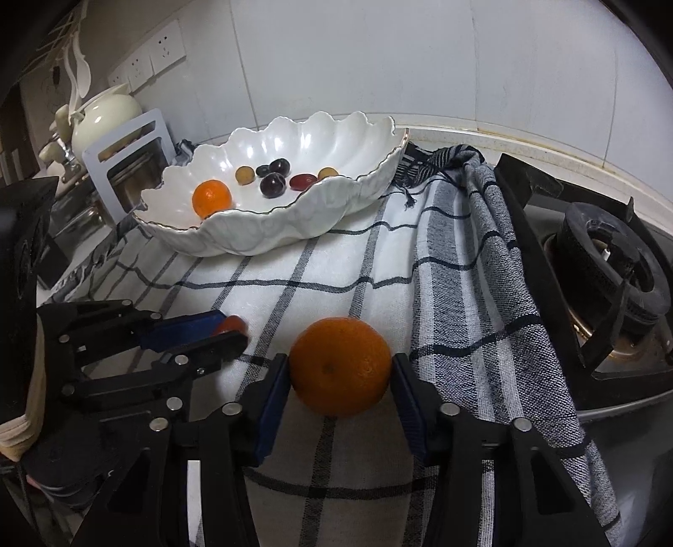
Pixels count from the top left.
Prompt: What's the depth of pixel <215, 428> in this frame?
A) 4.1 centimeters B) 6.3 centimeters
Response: B) 6.3 centimeters

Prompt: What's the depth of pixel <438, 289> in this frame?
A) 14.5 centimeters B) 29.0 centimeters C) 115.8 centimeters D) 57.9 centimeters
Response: A) 14.5 centimeters

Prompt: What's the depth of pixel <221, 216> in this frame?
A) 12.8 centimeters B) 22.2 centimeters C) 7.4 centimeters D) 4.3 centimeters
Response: A) 12.8 centimeters

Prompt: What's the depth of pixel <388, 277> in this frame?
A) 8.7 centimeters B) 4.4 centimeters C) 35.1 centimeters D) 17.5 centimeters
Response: D) 17.5 centimeters

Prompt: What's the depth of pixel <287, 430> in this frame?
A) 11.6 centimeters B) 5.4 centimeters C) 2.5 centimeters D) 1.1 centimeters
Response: A) 11.6 centimeters

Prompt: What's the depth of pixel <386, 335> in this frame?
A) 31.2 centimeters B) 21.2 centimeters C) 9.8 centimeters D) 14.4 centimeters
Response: D) 14.4 centimeters

